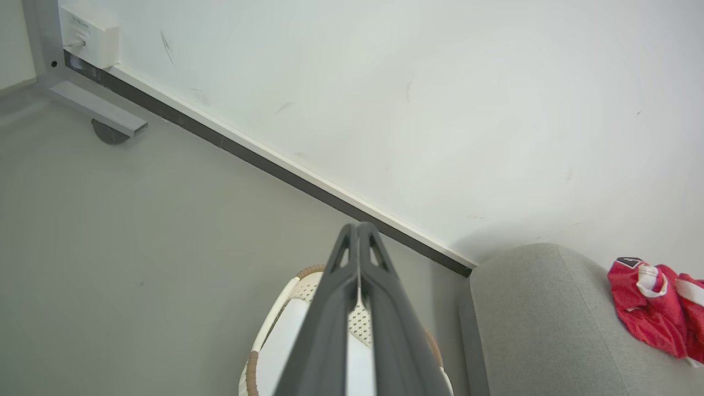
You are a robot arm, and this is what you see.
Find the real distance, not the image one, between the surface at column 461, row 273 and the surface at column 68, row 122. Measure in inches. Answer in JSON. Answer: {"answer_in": 42.9}
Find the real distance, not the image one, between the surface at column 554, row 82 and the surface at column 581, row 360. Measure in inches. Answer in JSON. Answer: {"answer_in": 19.7}
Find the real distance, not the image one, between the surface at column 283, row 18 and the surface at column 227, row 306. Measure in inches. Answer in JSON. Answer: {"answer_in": 21.3}
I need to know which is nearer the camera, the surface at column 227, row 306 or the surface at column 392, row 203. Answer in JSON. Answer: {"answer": "surface at column 227, row 306"}
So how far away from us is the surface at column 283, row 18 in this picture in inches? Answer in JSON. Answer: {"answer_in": 19.3}
